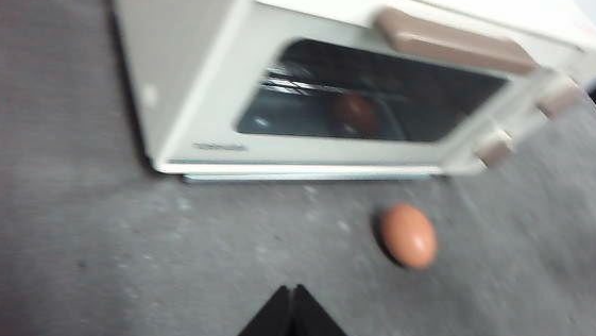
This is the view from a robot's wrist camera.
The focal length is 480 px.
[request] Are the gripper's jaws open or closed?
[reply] The gripper looks closed.
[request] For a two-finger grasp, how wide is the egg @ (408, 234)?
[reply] Just about 2.3 in.
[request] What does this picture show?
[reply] A brown egg lies on a dark grey speckled surface in front of a white toaster oven, with the dark tip of a gripper at the bottom edge.
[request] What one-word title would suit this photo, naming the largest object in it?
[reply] Oven
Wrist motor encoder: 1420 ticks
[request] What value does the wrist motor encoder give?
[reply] 1420 ticks
